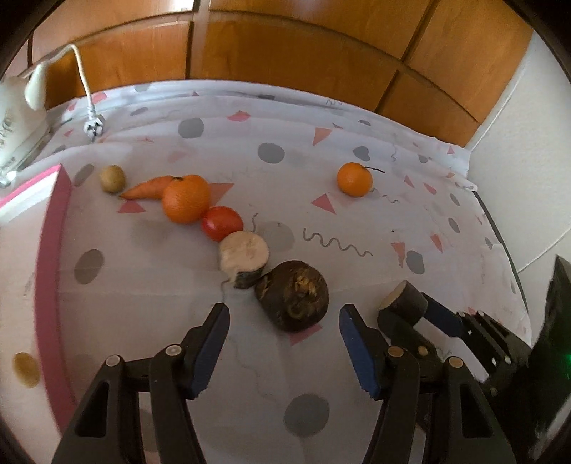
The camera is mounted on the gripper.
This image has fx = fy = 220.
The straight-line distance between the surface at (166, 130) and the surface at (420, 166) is 39.2 cm.
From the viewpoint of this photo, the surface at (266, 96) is 31.4 cm away.
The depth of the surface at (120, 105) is 23.0 cm.
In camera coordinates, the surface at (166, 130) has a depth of 20.1 cm.
